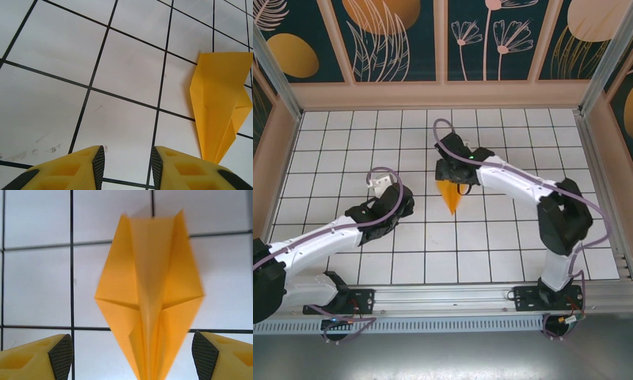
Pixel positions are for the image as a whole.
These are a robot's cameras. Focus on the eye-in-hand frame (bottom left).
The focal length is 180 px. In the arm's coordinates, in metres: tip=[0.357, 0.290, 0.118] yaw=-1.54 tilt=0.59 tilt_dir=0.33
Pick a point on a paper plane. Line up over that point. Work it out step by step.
Paper plane: pixel (149, 297)
Where the gripper would land: (149, 318)
Offset right in the image ≈ 0.001 m
Offset up in the image ≈ 0.022 m
Image right, in the arm's axes = (cos(yaw), sin(yaw)) = (cos(-1.54), sin(-1.54)) = (0.031, -1.000)
Image up, in the arm's axes = (-sin(yaw), cos(yaw)) = (1.000, 0.031)
Move = offset right × image right + offset up × image up = 0.001 × (0.031, -1.000) + 0.022 × (1.000, 0.031) = (0.022, 0.000) m
New position = tip + move = (0.357, 0.290) + (0.022, 0.000) = (0.379, 0.290) m
Length of the move = √(0.022² + 0.000²) = 0.022 m
Lined up before the move (within 0.02 m)? 0.022 ≥ 0.02, so no
